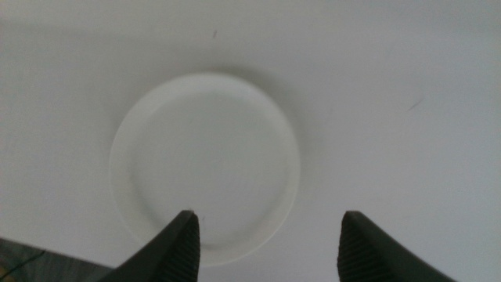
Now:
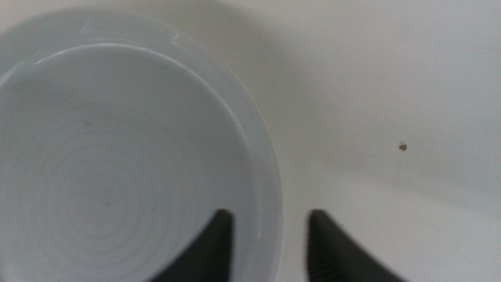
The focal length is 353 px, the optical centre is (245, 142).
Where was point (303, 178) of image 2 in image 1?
[182, 57]
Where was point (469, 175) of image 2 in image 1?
[246, 43]
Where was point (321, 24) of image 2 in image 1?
out of view
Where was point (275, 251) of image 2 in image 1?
[173, 89]
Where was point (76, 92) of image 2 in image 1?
[75, 37]
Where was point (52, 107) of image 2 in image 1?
[64, 45]
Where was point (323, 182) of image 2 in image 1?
[190, 57]
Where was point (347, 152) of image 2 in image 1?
[199, 43]
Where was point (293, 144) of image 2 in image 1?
[176, 44]
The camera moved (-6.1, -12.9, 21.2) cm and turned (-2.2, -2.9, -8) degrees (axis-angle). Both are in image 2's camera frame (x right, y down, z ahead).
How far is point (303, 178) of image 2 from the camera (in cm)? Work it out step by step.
Same point in image 1: (182, 57)
Lens distortion: small
Without the rotation = (182, 57) rotated by (2.2, 2.9, 8) degrees = (213, 36)
Shift in y = 36 - 178 = -142 px
Pixels from centre = 36 - 142 = -106 px
Depth = (focal length × move down - pixels from centre × move ahead) / shift = (353 × (-12.9) - (-106) × 21.2) / (-142) = (-4553.7 - (-2247.2)) / (-142) = -2306.5 / (-142) = 16.2 cm
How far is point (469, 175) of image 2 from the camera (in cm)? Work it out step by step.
Same point in image 1: (246, 43)
Lens distortion: small
Without the rotation = (246, 43) rotated by (2.2, 2.9, 8) degrees = (279, 30)
Shift in x = 279 - 469 = -190 px
Pixels from centre = 279 - 245 = 34 px
Depth = (focal length × move right - pixels from centre × move ahead) / shift = (353 × (-6.1) - 34 × 21.2) / (-190) = (-2153.3 - 720.8) / (-190) = -2874.1 / (-190) = 15.1 cm
